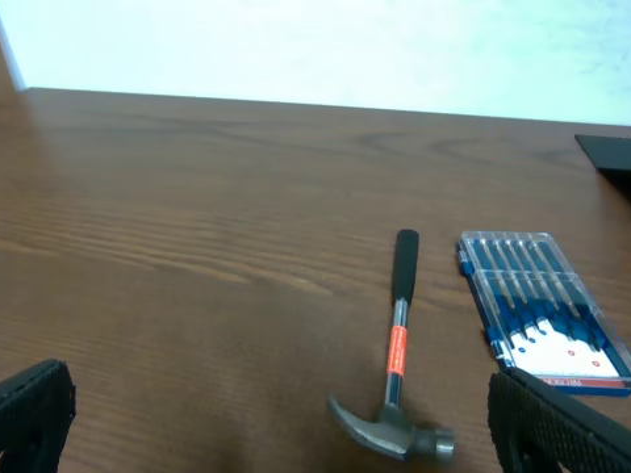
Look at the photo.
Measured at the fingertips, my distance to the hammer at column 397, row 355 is 17 cm.
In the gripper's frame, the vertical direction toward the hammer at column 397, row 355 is down.
